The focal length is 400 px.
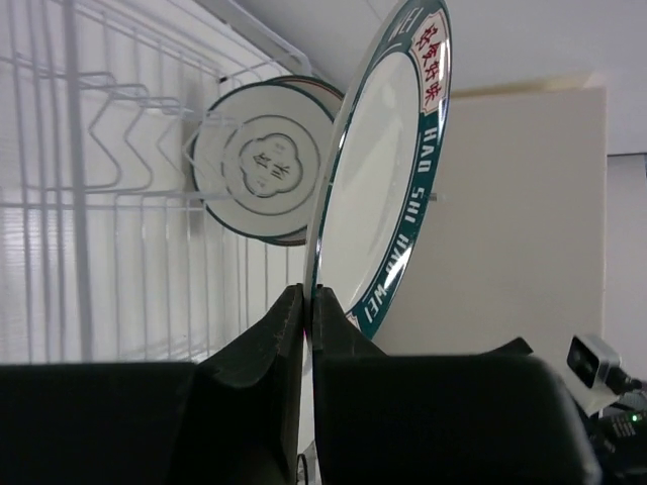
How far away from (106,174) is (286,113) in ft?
0.68

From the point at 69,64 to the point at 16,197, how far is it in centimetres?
12.5

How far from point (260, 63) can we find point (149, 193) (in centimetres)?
30.3

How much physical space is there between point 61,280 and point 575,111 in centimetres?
102.9

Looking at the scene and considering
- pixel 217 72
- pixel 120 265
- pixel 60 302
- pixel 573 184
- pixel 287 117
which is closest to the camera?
pixel 60 302

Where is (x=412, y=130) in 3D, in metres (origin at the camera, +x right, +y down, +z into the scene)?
(0.050, -0.066, 0.231)

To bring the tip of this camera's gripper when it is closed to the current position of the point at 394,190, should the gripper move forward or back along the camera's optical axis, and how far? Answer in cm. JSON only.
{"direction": "forward", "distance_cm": 9.5}

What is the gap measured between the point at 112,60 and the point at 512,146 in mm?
875

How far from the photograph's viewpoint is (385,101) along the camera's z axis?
0.634 ft

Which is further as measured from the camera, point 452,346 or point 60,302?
point 452,346

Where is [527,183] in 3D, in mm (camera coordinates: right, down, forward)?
(478, -143, 942)

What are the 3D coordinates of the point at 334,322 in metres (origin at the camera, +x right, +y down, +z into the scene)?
(0.002, 0.021, 0.102)

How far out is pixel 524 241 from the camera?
0.95 meters

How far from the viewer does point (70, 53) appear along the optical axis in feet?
1.11

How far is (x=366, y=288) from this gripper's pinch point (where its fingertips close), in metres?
0.11

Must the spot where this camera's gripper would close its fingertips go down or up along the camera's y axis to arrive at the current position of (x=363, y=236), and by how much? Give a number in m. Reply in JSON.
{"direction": "up", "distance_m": 0.022}

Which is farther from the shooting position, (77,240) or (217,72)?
(217,72)

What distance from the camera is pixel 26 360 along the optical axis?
1.023 ft

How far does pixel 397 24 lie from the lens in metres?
0.16

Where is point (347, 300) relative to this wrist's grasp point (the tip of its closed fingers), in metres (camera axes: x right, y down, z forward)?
(0.018, 0.015, 0.082)

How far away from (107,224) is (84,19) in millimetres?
184

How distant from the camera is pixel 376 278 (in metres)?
0.26

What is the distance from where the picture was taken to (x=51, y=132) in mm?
326

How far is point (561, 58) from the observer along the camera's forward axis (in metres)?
0.81

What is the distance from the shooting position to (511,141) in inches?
37.61

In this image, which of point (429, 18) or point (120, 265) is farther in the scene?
point (120, 265)

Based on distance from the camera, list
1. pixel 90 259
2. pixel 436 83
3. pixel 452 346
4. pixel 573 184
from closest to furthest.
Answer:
pixel 436 83 → pixel 90 259 → pixel 573 184 → pixel 452 346
